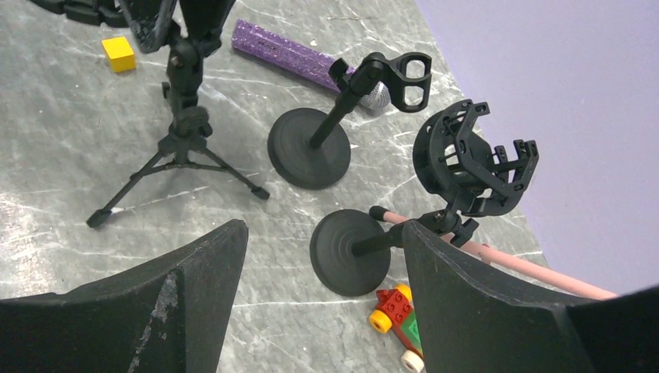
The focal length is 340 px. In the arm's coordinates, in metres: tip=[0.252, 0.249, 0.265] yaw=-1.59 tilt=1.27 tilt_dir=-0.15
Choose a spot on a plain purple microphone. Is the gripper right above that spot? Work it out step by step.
Plain purple microphone: at (255, 40)
Where the gripper would land: (237, 280)
Offset right in the image ≈ -0.016 m (measured parallel to the ground, though from here the point appears right of the landing spot)
Offset up in the image ≈ 0.303 m
Image right, in the arm's axes = (cos(yaw), sin(yaw)) = (cos(-1.59), sin(-1.59)) = (-0.019, -1.000)
Image up, in the arm's axes = (-sin(yaw), cos(yaw)) = (1.000, -0.019)
Move = offset right × image right + offset up × image up = -0.016 × (-0.019, -1.000) + 0.303 × (1.000, -0.019) = (0.303, 0.010) m
Goal = tip + move = (0.252, 0.249) + (0.303, 0.010) = (0.555, 0.259) m
Length of the move = √(0.303² + 0.010²) = 0.303 m
Lined up (within 0.02 m)? 0.303 ≥ 0.02, so no
